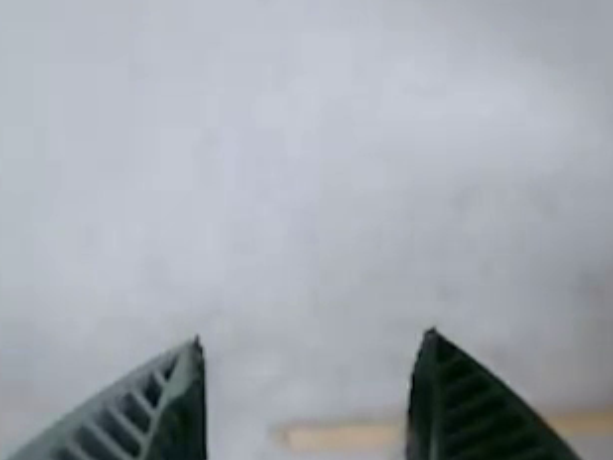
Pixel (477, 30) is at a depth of 27.1 cm.
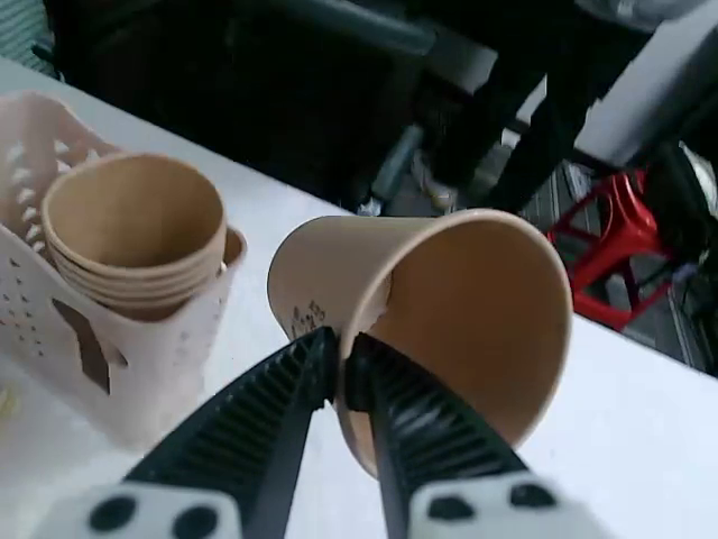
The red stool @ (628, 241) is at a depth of 140.8 cm.
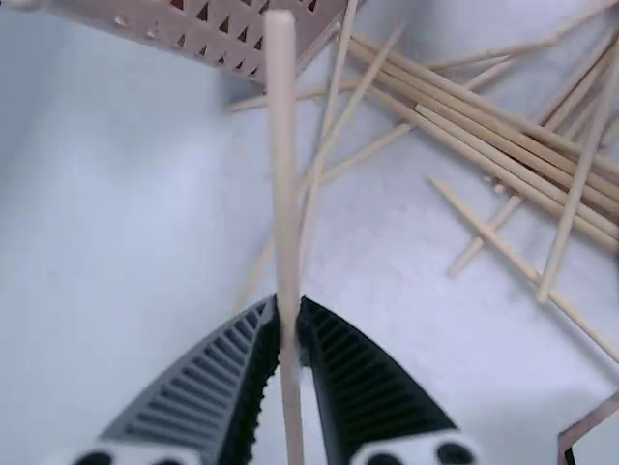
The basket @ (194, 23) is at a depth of 18.7 cm.
